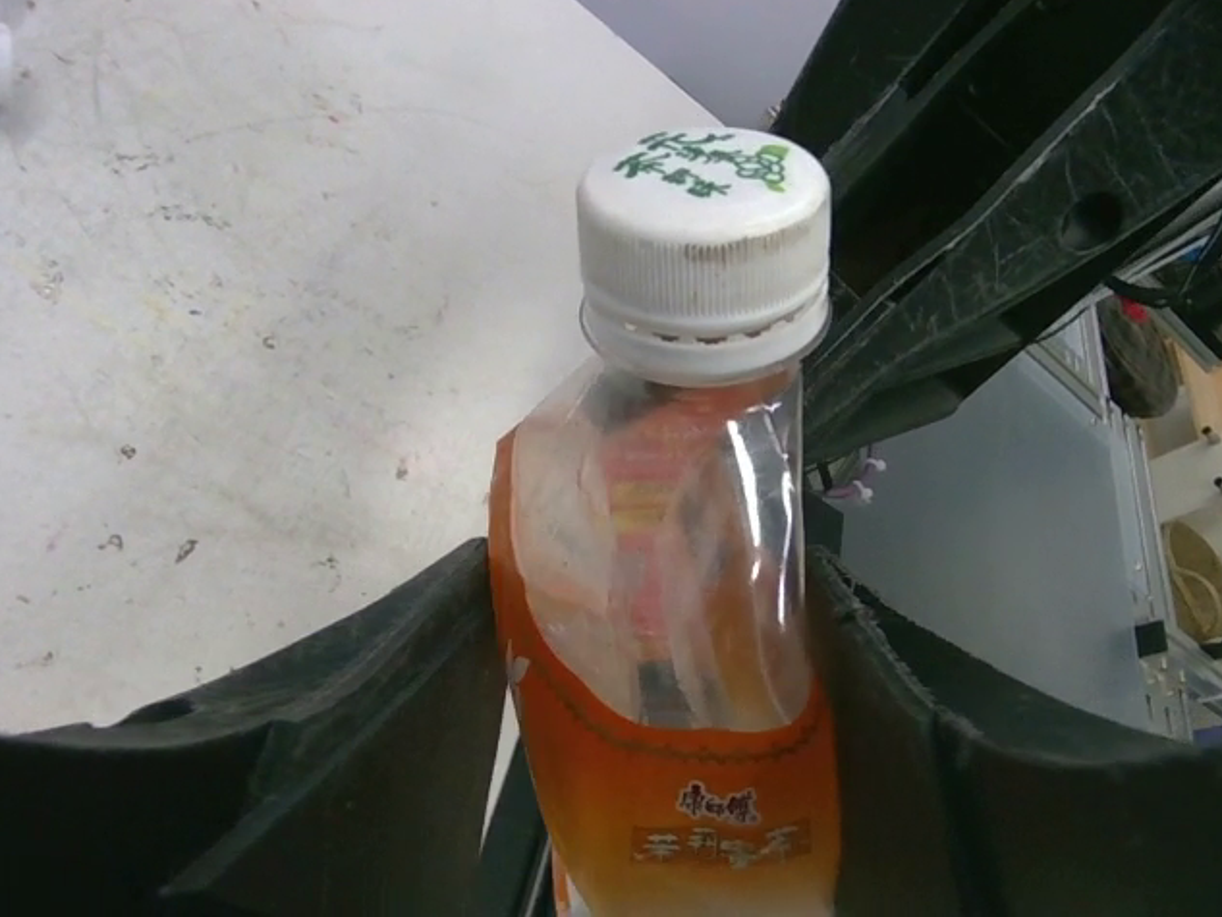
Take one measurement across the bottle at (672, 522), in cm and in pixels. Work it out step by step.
True span ≈ 4.3 cm
Edges: (490, 525), (801, 521)
Span in the image = √((801 - 490)² + (525 - 521)²) = 311 px
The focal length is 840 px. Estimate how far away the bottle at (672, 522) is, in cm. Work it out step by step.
Depth = focal length · true span / span in the image = 840 · 4.3 / 311 = 11.6 cm
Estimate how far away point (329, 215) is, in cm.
42.0
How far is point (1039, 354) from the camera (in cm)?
88.9
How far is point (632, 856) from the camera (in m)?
0.108
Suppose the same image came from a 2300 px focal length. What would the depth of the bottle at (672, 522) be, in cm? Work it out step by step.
Depth = focal length · true span / span in the image = 2300 · 4.3 / 311 = 31.8 cm
